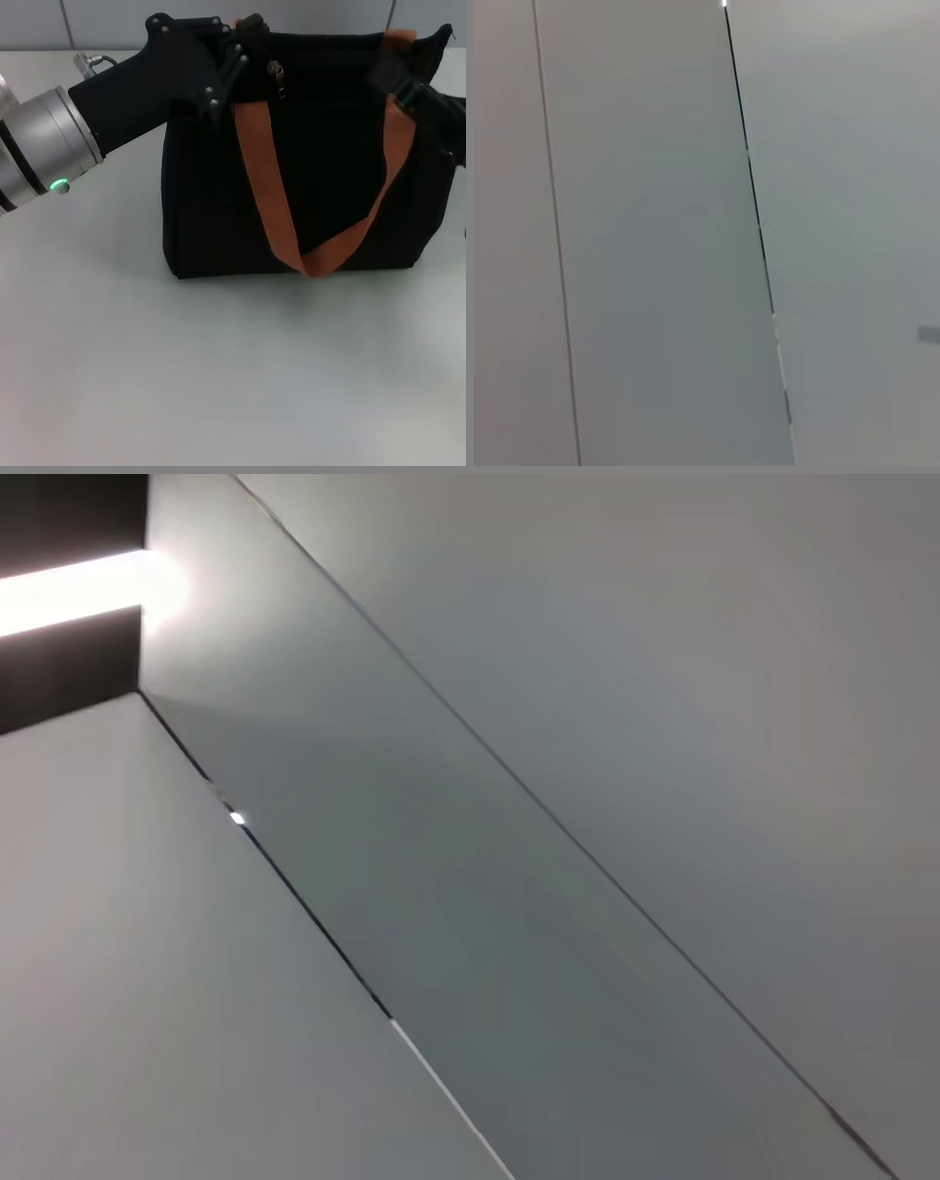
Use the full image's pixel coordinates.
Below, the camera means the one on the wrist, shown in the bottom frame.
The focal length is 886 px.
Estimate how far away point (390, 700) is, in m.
0.778
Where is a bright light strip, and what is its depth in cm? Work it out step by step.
Position in the image: (74, 593)
Endpoints: (66, 565), (77, 618)
Apparent size = sqrt((77 - 66)**2 + (618 - 565)**2) = 54 px
Actual size ~ 10.9 cm
Depth = focal length * actual size / apparent size = 886 * 10.9 / 54 = 178.8 cm
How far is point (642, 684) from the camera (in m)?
0.573
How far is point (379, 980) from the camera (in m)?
0.983
